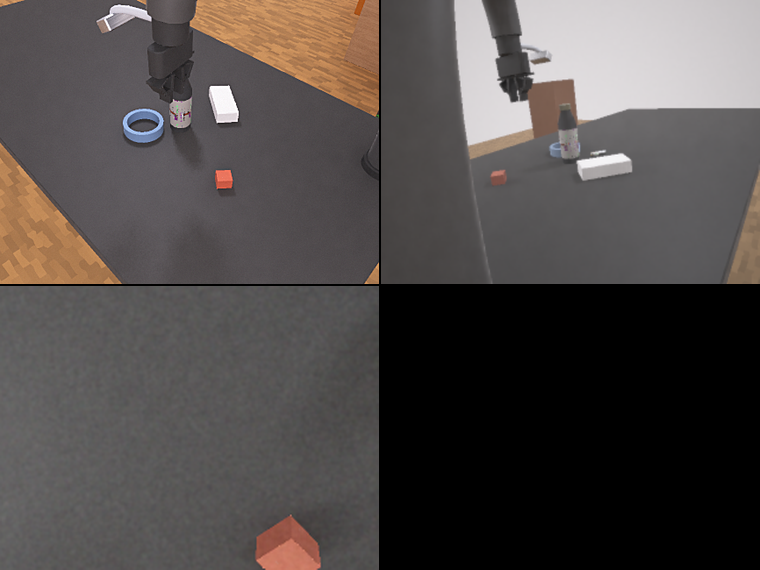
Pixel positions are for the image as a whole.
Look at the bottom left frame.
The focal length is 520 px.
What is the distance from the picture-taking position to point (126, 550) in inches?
14.53

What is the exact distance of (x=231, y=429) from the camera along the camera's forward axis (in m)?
0.314

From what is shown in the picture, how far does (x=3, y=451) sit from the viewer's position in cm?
34.3

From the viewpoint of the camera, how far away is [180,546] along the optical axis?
1.187 feet

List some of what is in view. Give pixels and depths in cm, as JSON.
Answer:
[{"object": "block", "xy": [287, 551], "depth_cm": 32.3}]

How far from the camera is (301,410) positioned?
0.991 feet

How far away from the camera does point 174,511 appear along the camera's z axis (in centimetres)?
34.8

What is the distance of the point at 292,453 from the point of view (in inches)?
12.47
